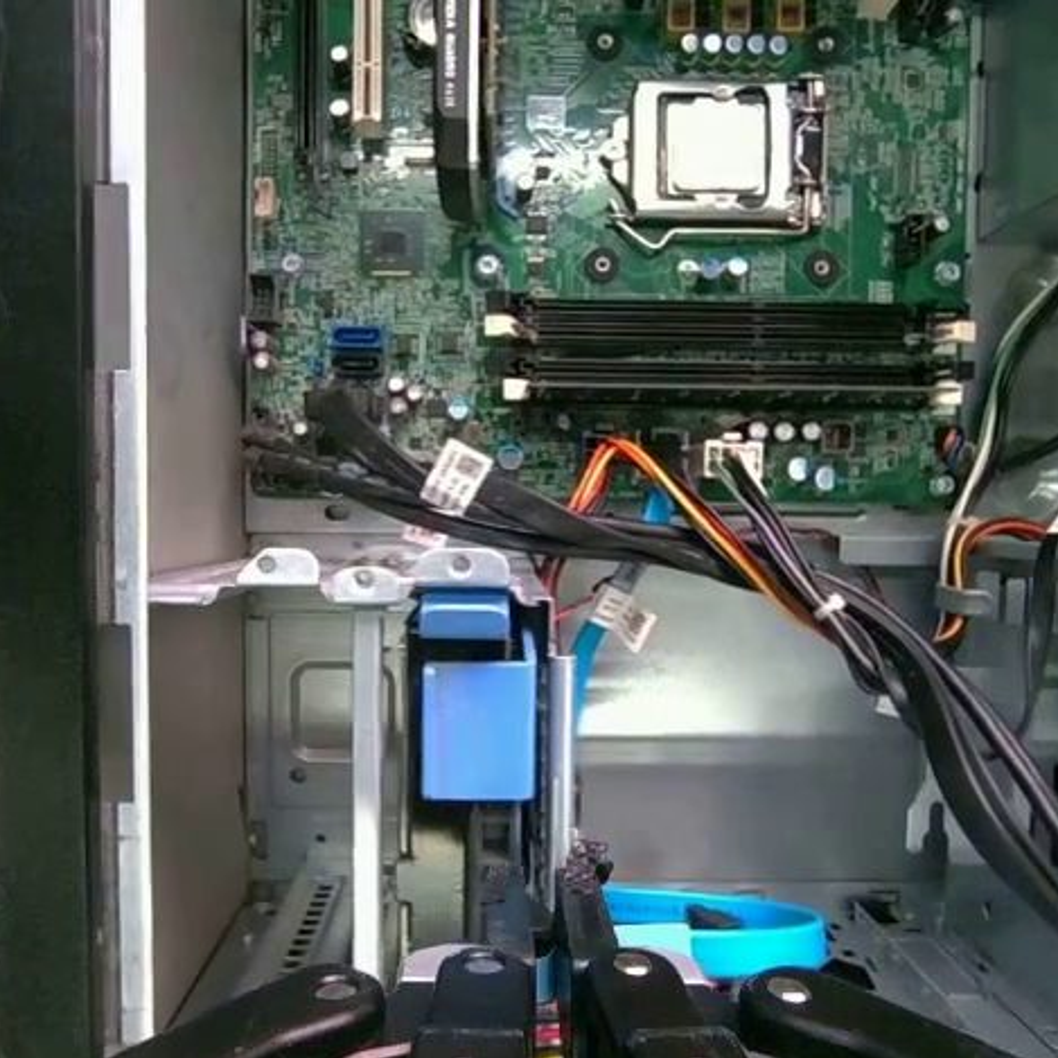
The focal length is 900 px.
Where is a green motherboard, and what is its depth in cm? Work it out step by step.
Position in the image: (355, 247)
Edge pixels: (249, 253), (966, 253)
Span in the image = 966 - 249 = 717 px
Physical span ≈ 24.6 cm
Distance from the camera = focal length × physical span / span in the image = 900 × 24.6 / 717 = 30.9 cm
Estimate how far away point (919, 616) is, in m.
0.318
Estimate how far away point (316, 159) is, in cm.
30.0
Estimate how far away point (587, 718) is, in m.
0.329
